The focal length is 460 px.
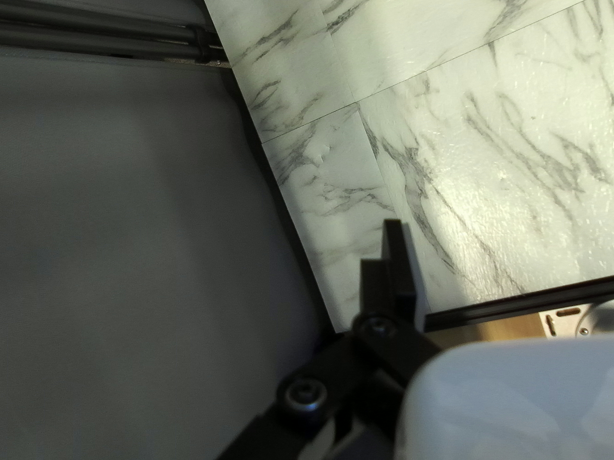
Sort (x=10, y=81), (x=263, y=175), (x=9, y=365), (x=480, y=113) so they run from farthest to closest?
(x=263, y=175)
(x=480, y=113)
(x=10, y=81)
(x=9, y=365)

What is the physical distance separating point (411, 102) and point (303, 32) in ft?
0.57

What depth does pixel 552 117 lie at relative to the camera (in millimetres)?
511

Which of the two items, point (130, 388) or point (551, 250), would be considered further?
point (551, 250)

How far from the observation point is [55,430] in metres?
0.38

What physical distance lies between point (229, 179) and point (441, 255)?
304mm

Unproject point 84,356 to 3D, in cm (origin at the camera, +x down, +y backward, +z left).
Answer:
(11.1, -41.6, 19.3)

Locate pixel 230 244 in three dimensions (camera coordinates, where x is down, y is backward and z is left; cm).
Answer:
(1.9, -60.5, 9.7)

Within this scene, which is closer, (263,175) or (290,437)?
(290,437)

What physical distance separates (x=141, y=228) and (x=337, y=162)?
273 mm

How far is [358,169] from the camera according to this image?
0.63 m

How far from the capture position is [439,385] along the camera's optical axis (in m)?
0.07

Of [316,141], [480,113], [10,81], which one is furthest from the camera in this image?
[316,141]

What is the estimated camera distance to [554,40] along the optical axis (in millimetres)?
492

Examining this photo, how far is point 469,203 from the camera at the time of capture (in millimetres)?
576

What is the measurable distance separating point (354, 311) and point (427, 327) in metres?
0.11

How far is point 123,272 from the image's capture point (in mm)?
471

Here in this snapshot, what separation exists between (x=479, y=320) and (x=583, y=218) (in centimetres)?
18.1

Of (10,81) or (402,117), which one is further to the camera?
(402,117)

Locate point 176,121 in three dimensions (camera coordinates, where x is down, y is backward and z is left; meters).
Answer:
(-0.135, -0.591, 0.161)

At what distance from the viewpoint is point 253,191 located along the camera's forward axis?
26.46 inches

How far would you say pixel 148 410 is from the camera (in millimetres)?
449

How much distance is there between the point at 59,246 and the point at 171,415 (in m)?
0.19
